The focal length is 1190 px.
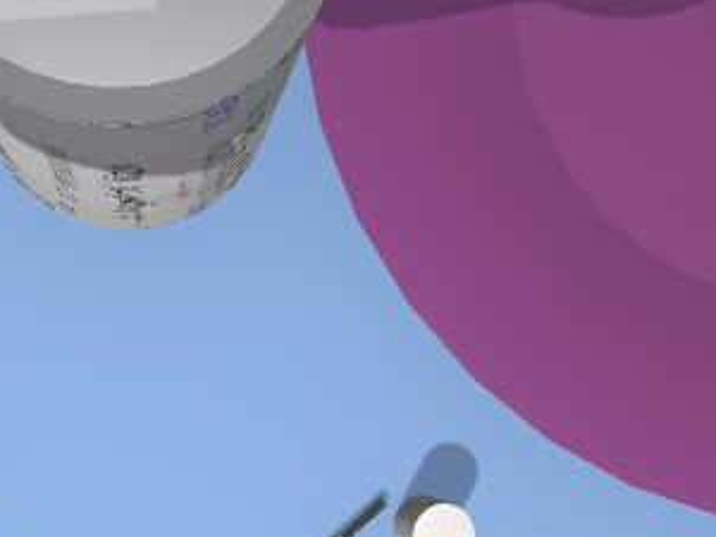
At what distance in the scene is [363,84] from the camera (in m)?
0.278

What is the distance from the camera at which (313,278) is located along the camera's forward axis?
0.287 m

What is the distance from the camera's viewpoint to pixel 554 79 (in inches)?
11.74

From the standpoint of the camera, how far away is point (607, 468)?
277 mm

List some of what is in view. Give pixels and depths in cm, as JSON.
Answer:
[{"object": "cap", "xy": [433, 531], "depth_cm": 26.3}]

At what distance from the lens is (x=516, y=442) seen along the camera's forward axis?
0.291 meters

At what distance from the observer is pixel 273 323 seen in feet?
0.933
